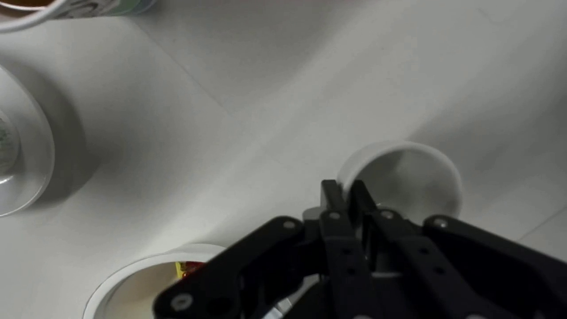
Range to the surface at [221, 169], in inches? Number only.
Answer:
9.9
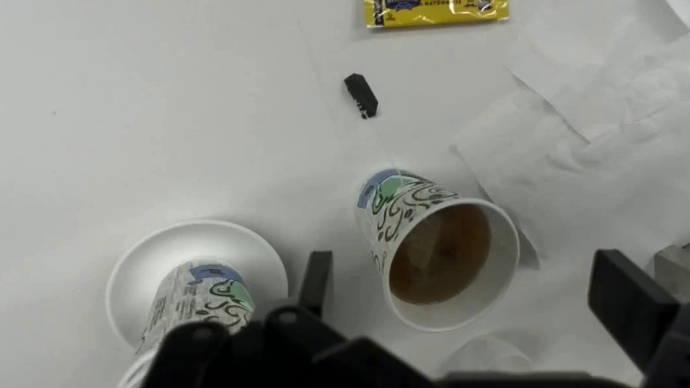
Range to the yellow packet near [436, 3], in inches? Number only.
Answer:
13.1
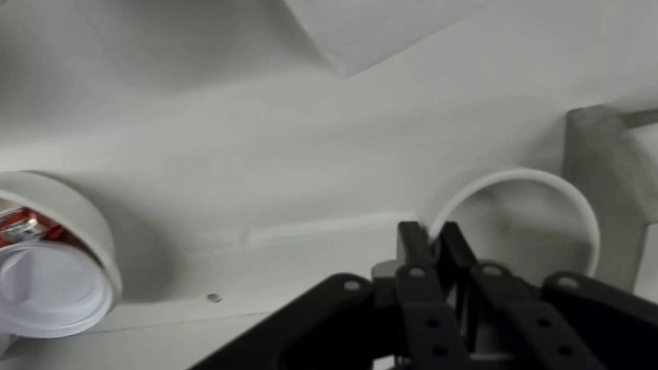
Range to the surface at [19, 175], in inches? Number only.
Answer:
13.8
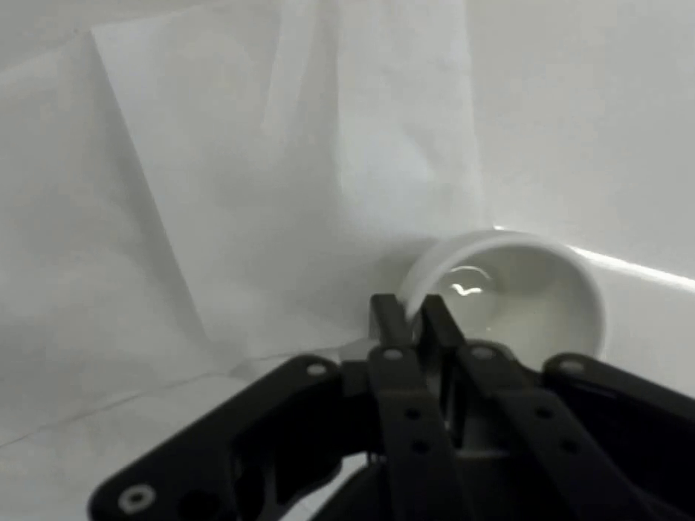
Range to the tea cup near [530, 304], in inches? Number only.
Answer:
8.1
